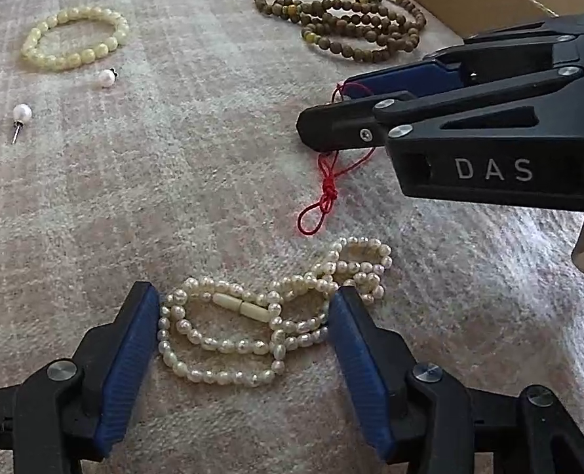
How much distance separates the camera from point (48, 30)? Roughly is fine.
18 cm
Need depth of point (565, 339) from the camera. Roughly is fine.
14 cm
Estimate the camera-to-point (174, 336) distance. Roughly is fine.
11 cm
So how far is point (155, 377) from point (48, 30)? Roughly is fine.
20 cm
